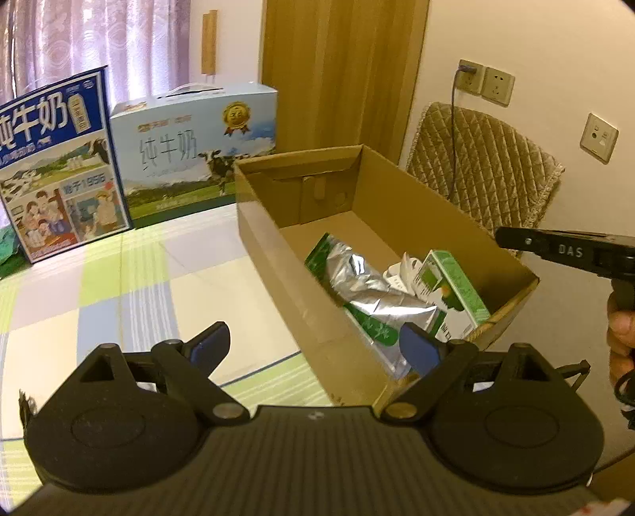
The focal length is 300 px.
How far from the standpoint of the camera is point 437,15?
0.58m

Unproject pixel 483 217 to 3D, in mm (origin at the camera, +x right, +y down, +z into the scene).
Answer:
(417, -91, 649)

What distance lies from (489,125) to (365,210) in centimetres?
42.0

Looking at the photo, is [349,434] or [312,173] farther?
[312,173]

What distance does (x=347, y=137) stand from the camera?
2.430ft

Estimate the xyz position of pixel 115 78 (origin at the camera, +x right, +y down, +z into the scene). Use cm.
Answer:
(-83.3, -73.1, 85.9)

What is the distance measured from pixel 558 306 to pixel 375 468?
0.82 m

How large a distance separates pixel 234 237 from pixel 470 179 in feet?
1.90

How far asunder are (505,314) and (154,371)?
0.788 ft

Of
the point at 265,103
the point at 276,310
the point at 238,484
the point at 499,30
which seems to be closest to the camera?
the point at 238,484

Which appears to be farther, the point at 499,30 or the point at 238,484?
the point at 499,30

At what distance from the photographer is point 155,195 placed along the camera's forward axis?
42.1 centimetres

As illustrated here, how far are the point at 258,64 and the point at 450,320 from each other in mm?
573

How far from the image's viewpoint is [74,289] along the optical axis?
0.32m

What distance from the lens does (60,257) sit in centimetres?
35.9

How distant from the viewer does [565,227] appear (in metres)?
0.52

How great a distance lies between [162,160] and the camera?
1.294ft

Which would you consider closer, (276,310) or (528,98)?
(276,310)

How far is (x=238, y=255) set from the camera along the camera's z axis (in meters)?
0.41

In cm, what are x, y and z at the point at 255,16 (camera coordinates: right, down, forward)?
(-12.4, -48.8, 45.7)

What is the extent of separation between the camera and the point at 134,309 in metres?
0.32

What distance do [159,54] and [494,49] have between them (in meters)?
1.20

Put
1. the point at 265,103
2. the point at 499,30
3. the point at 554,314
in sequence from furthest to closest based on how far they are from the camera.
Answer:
the point at 554,314
the point at 499,30
the point at 265,103
